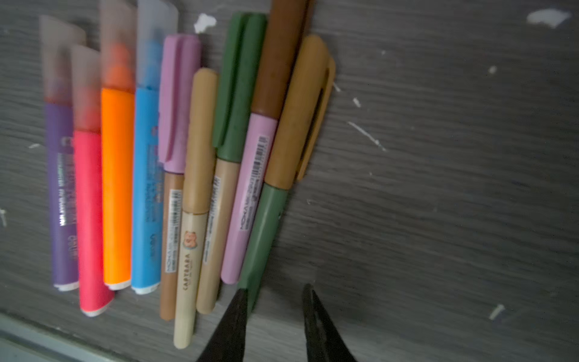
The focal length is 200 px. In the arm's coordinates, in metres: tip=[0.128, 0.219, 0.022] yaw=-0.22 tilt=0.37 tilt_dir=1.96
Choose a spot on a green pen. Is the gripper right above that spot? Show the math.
Green pen: pixel (263, 238)
Going straight down, the gripper lands at: (281, 278)
Gap right in the picture ≈ -0.007 m
Gap up in the picture ≈ 0.024 m
Picture right, in the arm's axes = (cos(yaw), sin(yaw)) = (cos(-0.22), sin(-0.22)) = (0.976, -0.218)
Picture up, in the arm's axes = (-sin(yaw), cos(yaw)) = (0.218, 0.976)
Move = gap right · picture right + gap up · picture up = -0.007 · (0.976, -0.218) + 0.024 · (0.218, 0.976) = (-0.002, 0.025) m
Goal = tip + move = (0.128, 0.219) + (-0.002, 0.025) = (0.126, 0.244) m
Length of the move = √((-0.002)² + 0.025²) = 0.025 m
Lined up (within 0.02 m)? 0.025 ≥ 0.02, so no
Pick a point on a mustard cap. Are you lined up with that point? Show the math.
Mustard cap: pixel (298, 109)
Going straight down, the gripper lands at: (281, 278)
Gap right in the picture ≈ 0.008 m
Gap up in the picture ≈ 0.080 m
Picture right, in the arm's axes = (cos(yaw), sin(yaw)) = (cos(-0.22), sin(-0.22)) = (0.976, -0.218)
Picture up, in the arm's axes = (-sin(yaw), cos(yaw)) = (0.218, 0.976)
Move = gap right · picture right + gap up · picture up = 0.008 · (0.976, -0.218) + 0.080 · (0.218, 0.976) = (0.025, 0.076) m
Goal = tip + move = (0.128, 0.219) + (0.025, 0.076) = (0.153, 0.295) m
Length of the move = √(0.025² + 0.076²) = 0.080 m
Lined up (within 0.02 m)? 0.080 ≥ 0.02, so no
